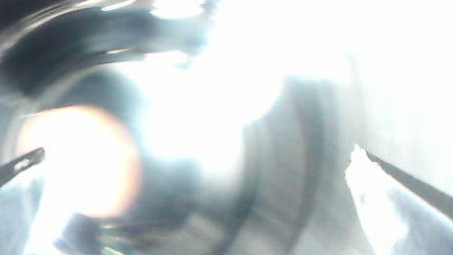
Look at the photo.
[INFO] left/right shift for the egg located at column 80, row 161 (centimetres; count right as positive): -7.5
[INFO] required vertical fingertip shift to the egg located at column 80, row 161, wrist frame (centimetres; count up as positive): -7.9
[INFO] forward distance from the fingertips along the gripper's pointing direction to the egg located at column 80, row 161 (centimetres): 12.3
